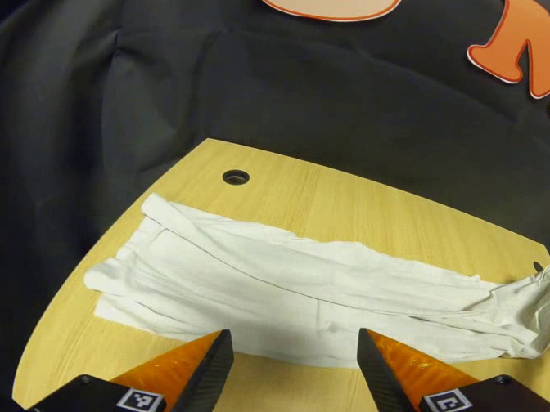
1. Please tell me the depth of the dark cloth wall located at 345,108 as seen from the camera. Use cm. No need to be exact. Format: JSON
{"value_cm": 49}
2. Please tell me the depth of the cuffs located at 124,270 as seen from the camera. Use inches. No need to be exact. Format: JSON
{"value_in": 12}
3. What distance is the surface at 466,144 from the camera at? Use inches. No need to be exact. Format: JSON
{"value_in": 17}
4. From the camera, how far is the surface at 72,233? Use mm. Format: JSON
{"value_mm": 502}
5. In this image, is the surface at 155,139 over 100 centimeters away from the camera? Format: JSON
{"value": false}
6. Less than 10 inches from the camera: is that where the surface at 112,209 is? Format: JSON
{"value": false}
